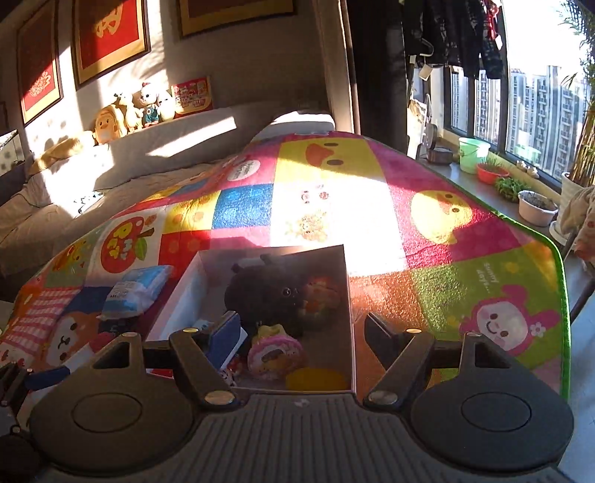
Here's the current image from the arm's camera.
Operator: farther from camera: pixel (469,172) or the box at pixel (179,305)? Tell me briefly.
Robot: Pixel (469,172) is further away.
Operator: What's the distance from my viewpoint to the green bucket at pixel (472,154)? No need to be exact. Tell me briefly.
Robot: Its depth is about 216 cm.
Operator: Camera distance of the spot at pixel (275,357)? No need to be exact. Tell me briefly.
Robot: 24 cm or so.
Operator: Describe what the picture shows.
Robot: A black gripper is in front of an open box of toys on a colorful cartoon-patterned mat, with a sofa, framed pictures and a sunny window behind.
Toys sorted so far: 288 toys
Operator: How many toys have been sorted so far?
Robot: 288 toys
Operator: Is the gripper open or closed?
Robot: The gripper is open.
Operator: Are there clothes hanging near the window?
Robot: Yes, there are clothes hanging near the window.
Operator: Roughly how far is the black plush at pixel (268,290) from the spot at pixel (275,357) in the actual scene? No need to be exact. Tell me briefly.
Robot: 8 cm or so.
